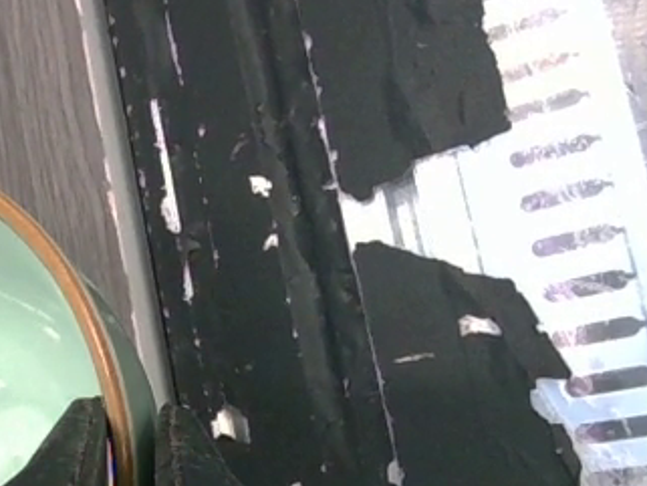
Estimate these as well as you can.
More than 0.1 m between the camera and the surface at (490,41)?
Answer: yep
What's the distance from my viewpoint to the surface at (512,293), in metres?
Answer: 0.220 m
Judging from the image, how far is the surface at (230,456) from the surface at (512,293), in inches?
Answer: 3.4 in
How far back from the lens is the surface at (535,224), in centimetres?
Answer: 22.1 cm
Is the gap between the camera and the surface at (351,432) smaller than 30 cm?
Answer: yep
